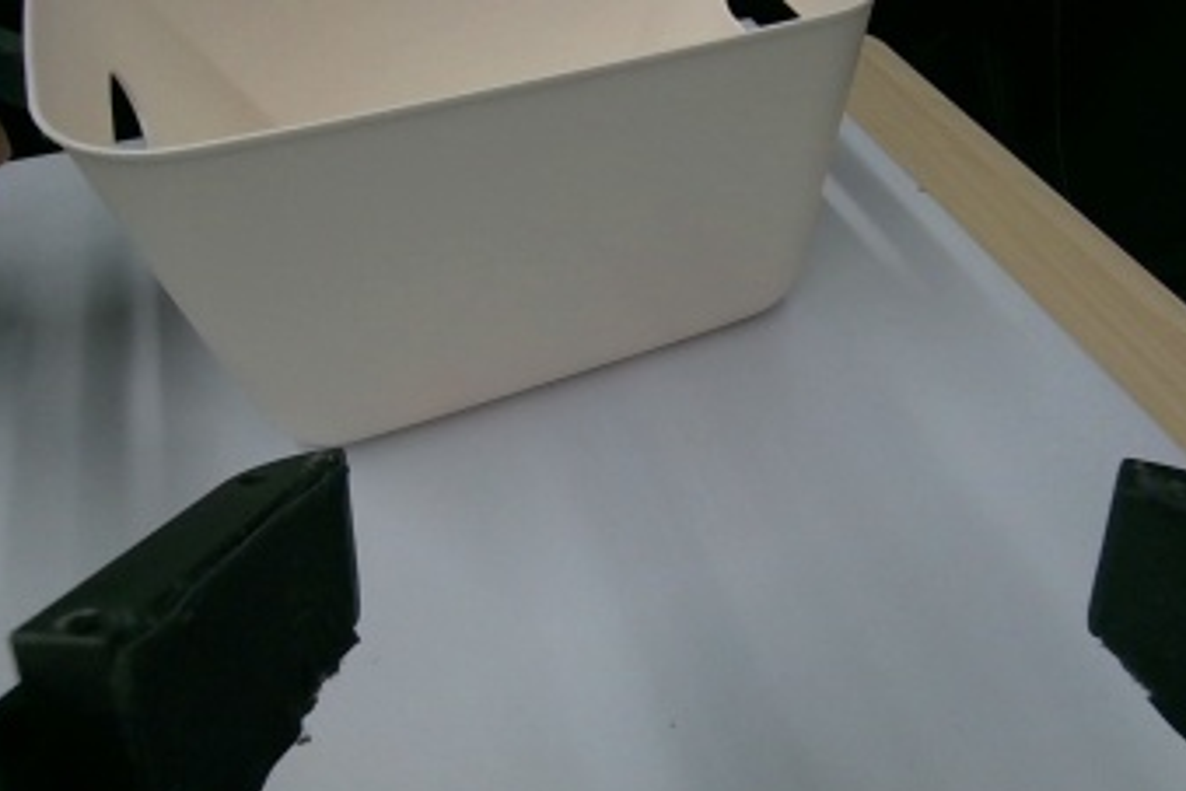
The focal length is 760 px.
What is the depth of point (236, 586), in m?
0.065
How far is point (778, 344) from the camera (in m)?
0.352
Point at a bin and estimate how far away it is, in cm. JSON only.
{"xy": [446, 194], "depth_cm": 22.8}
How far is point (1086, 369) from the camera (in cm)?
34.7
